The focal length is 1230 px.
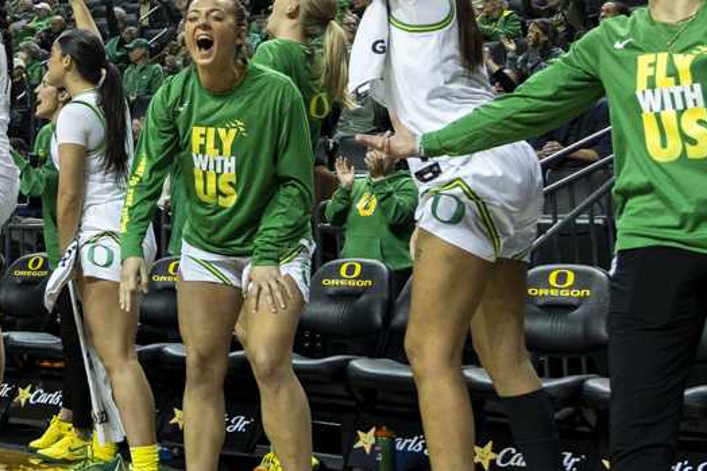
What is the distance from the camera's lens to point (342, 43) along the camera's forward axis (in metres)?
4.05

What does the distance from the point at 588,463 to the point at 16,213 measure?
5233 mm

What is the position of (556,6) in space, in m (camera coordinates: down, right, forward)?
(-1.60, 1.40, 8.72)

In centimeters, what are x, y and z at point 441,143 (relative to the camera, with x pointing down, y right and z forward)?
(-21, 20, 282)

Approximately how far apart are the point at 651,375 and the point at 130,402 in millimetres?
2023

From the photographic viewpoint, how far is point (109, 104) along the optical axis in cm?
457

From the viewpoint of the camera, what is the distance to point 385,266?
5.38 meters

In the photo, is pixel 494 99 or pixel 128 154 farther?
pixel 128 154

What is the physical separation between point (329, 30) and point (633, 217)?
1.67m

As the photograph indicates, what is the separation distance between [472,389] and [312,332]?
1.30 meters

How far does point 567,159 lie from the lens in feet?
22.6

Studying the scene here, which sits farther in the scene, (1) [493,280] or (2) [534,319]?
(2) [534,319]

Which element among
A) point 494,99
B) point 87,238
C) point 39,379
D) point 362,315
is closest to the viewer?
point 494,99

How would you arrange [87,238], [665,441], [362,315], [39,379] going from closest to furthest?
[665,441]
[87,238]
[362,315]
[39,379]

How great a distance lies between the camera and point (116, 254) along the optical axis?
14.1 ft

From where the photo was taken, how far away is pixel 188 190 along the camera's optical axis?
3.65 m

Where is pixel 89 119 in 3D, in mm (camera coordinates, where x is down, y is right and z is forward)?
(-432, -982, 4510)

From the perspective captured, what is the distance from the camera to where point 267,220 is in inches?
134

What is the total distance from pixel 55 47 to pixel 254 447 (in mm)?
1909

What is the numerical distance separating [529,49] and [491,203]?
4.96 meters

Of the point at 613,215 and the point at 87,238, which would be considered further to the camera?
the point at 613,215

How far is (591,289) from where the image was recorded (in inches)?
187

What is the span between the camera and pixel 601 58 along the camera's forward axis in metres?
2.77
